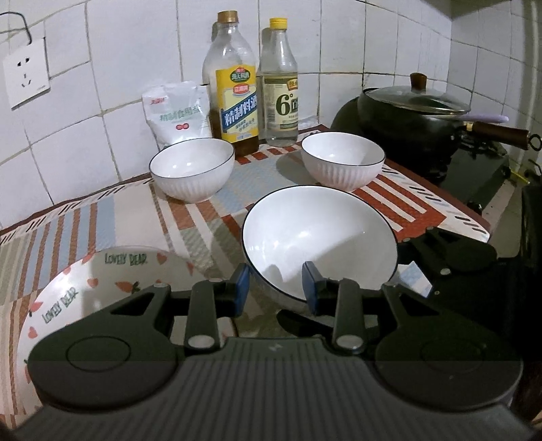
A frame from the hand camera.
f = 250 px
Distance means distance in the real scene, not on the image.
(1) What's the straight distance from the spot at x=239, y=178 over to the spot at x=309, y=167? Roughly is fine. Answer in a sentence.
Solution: I get 11 cm.
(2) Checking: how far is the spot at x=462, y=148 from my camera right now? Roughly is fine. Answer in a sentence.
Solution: The depth is 65 cm.
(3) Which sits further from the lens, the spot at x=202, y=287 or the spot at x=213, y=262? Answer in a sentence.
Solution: I'd go with the spot at x=213, y=262.
